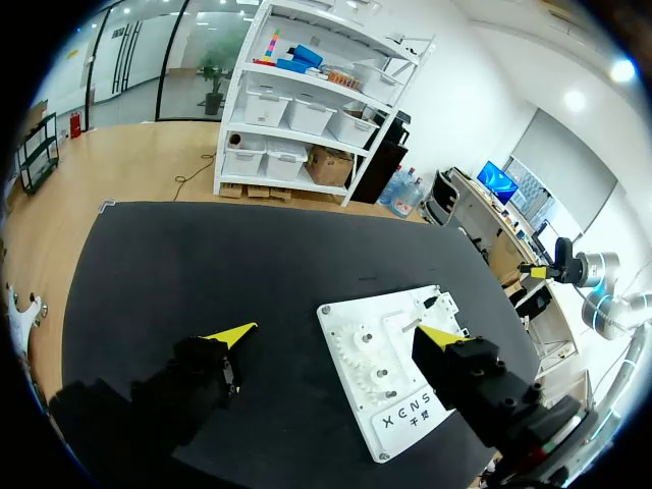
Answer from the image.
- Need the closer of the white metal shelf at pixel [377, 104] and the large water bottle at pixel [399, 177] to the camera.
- The white metal shelf
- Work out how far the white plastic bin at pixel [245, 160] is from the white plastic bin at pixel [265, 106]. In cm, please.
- 40.0 cm
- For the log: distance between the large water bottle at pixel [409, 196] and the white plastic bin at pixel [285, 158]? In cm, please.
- 126.2 cm
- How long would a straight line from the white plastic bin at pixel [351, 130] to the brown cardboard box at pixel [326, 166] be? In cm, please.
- 34.6 cm
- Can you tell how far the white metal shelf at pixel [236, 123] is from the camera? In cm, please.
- 103.6 cm
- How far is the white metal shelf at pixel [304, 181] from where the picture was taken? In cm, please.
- 159.6 cm
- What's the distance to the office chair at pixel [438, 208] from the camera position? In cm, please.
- 123.1 cm
